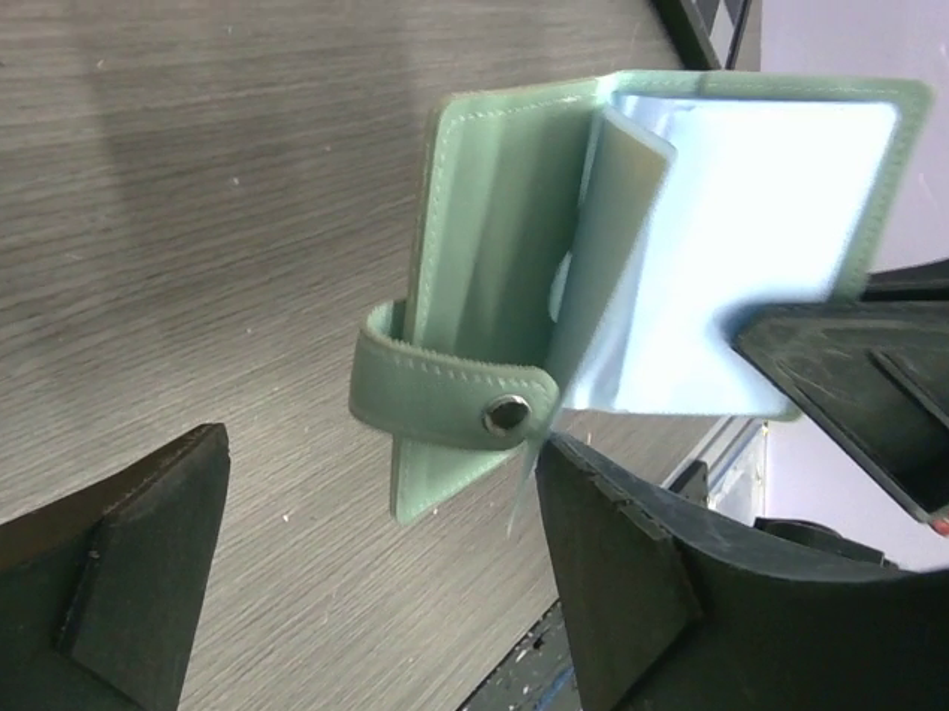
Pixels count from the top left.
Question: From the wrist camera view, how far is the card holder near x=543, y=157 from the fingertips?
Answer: 72 millimeters

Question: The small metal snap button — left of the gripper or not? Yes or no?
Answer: no

